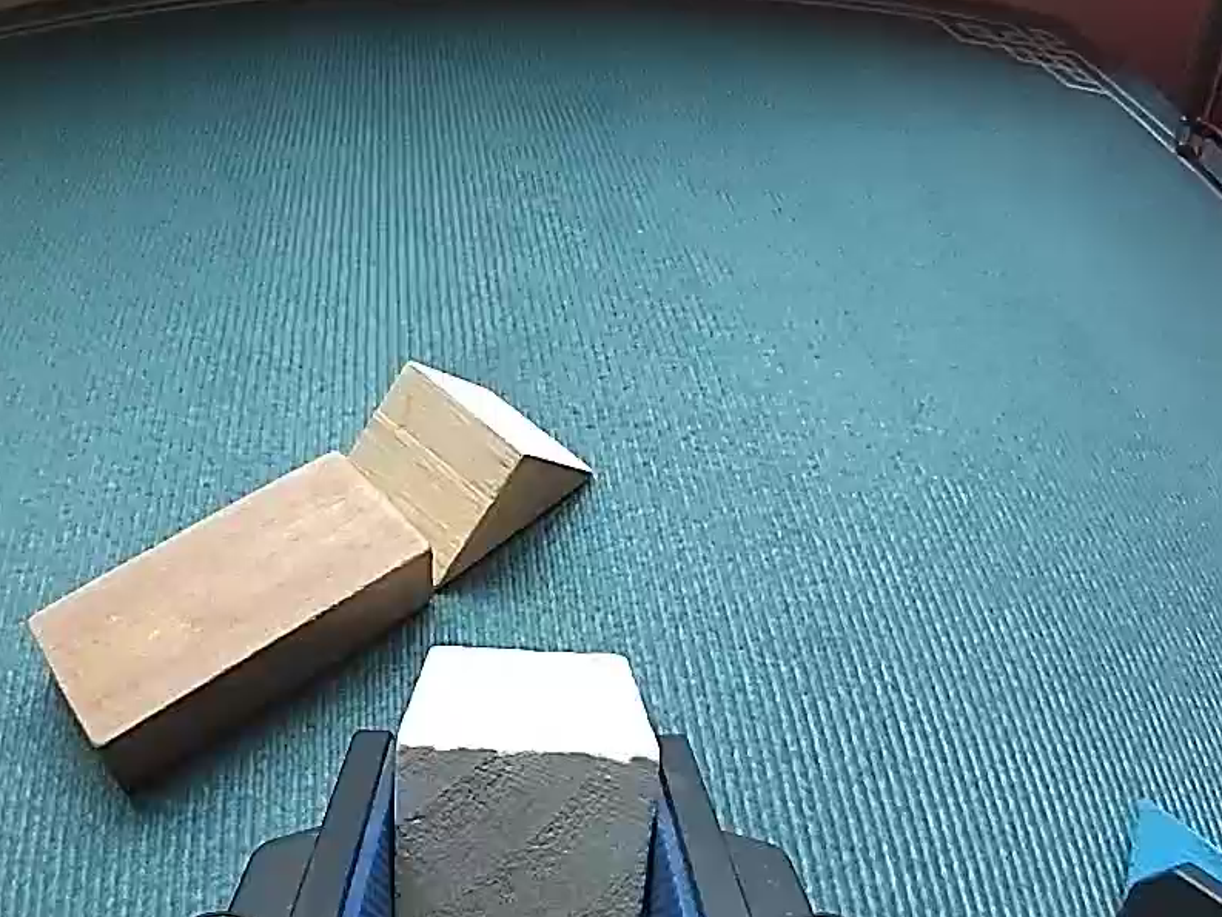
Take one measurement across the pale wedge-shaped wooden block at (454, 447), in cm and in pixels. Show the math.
Physical span ≈ 3.4 cm
Edge pixels: (401, 373), (515, 531)
Apparent span = √((515 - 401)² + (531 - 373)²) = 195 px
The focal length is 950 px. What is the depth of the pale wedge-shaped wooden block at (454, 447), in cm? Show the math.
Depth = focal length · physical span / apparent span = 950 · 3.4 / 195 = 16.6 cm
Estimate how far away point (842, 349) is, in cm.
20.6
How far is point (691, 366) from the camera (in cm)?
19.8
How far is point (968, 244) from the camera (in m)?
0.241
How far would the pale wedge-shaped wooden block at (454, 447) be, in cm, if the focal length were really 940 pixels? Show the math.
Depth = focal length · physical span / apparent span = 940 · 3.4 / 195 = 16.4 cm
